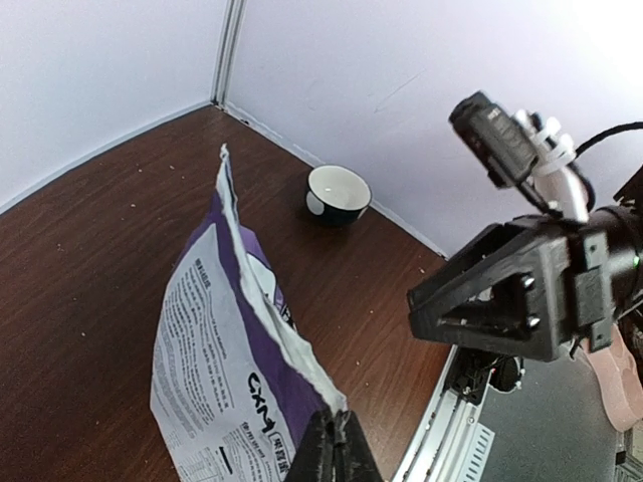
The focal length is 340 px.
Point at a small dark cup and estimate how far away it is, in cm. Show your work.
Pixel: (338, 195)
Opposite edges: (305, 195), (371, 195)
Size in pixels = 371 - 305 = 66 px
True size ≈ 11.4 cm
Distance from the camera = focal length * true size / size in pixels = 340 * 11.4 / 66 = 58.7 cm
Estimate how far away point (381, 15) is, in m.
0.486
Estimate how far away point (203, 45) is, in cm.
60.8
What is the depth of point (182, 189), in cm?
53.1
